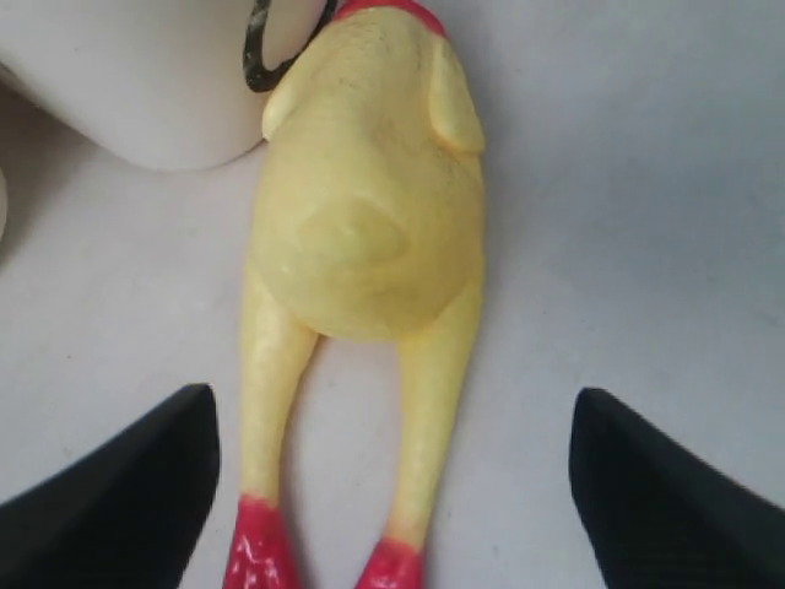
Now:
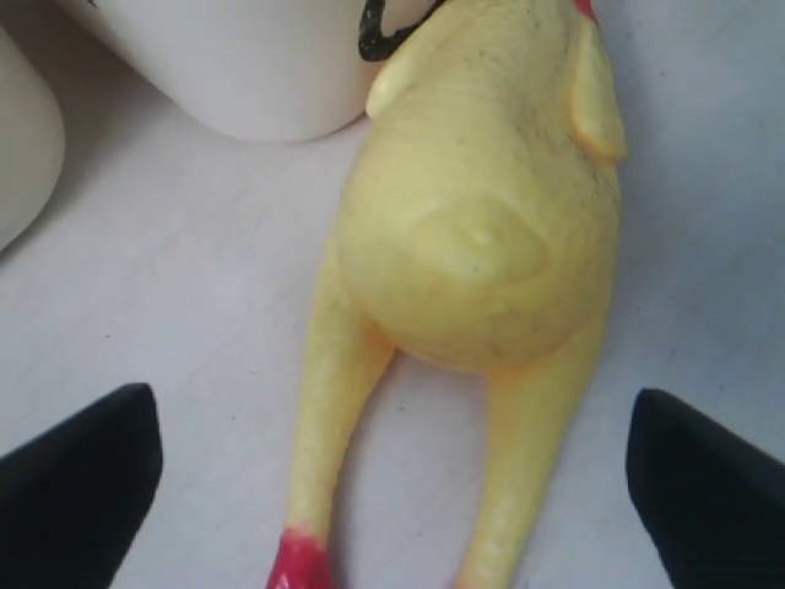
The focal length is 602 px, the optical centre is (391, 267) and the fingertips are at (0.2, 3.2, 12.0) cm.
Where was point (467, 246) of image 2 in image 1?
[340, 239]
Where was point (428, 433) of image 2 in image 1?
[355, 401]
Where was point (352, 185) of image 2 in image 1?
[255, 200]
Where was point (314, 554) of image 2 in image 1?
[268, 512]
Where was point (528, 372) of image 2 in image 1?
[422, 337]
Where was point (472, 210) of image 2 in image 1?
[341, 210]
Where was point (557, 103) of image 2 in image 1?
[414, 112]
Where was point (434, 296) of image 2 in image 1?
[325, 283]
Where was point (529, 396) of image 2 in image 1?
[427, 357]
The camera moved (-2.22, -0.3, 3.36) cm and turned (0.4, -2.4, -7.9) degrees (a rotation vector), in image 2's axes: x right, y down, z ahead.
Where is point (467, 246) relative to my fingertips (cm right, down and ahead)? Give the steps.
Match in image 1: (340, 239)
Lens distortion: small
Corrected for the turn = (340, 239) rotated by (-0.4, 2.4, 7.9) degrees = (369, 238)
Parallax in x = 369 - 467 = -98 px
Pixels from centre = 369 - 391 = -22 px
Depth = (focal length × move right - pixels from centre × move ahead) / parallax = (602 × (-2.22) - (-22) × 3.36) / (-98) = (-1336.44 - (-73.92)) / (-98) = -1262.52 / (-98) = 12.9 cm
Right of the camera = (x - centre x) × depth / focal length = (467 - 391) × 12.9 / 602 = 1.6 cm
Down from the camera = (y - centre y) × depth / focal length = (246 - 267) × 12.9 / 602 = -0.5 cm
Offset = (right, down, depth) - fingertips = (1.6, -0.5, 12.9) - (0.2, 3.2, 12.0) = (1.4, -3.7, 0.9) cm
Would closing now pinch that exact spot? no
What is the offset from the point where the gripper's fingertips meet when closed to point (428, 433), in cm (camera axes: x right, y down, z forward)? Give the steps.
Match in image 1: (355, 401)
Lens distortion: small
Corrected for the turn = (355, 401) rotated by (-0.4, 2.4, 7.9) degrees = (362, 401)
Parallax in x = 362 - 428 = -66 px
Pixels from centre = 362 - 391 = -29 px
Depth = (focal length × move right - pixels from centre × move ahead) / parallax = (602 × (-2.22) - (-29) × 3.36) / (-66) = (-1336.44 - (-97.44)) / (-66) = -1239 / (-66) = 18.8 cm
Right of the camera = (x - centre x) × depth / focal length = (428 - 391) × 18.8 / 602 = 1.2 cm
Down from the camera = (y - centre y) × depth / focal length = (433 - 267) × 18.8 / 602 = 5.2 cm
Offset = (right, down, depth) - fingertips = (1.2, 5.2, 18.8) - (0.2, 3.2, 12.0) = (1.0, 2.0, 6.8) cm
Would closing now pinch that exact spot? no
